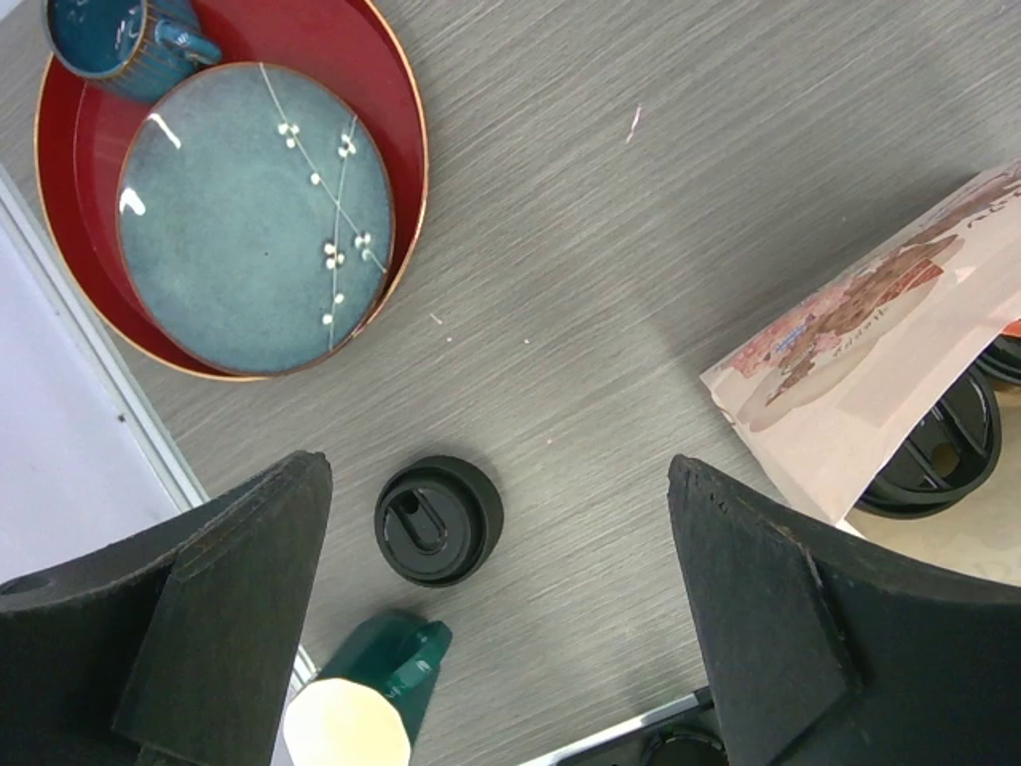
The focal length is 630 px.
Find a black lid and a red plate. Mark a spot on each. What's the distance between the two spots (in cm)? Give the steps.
Black lid: pixel (437, 509), depth ≈ 42.7 cm
Red plate: pixel (339, 40), depth ≈ 42.5 cm
Difference across the image ≈ 32.8 cm
Depth difference = 42.7 - 42.5 = 0.2 cm
Straight-line distance = √(difference across the image² + depth difference²) = √(32.8² + 0.2²) = 32.8 cm
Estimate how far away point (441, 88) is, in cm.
42.5
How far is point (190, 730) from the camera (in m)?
0.083
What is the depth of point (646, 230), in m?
0.416
